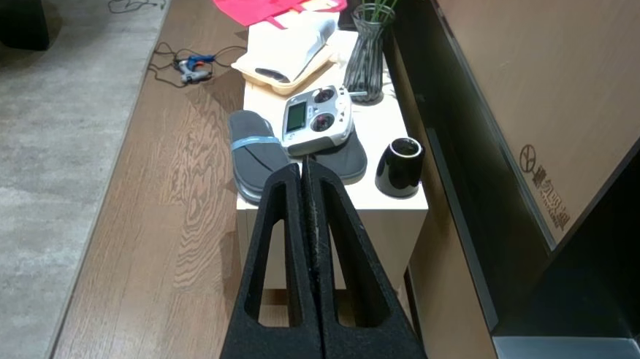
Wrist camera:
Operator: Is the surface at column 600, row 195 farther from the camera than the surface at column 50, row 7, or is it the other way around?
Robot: the surface at column 50, row 7
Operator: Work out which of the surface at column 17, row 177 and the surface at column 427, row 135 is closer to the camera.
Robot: the surface at column 427, row 135
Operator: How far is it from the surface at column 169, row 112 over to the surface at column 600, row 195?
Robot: 56.9 inches
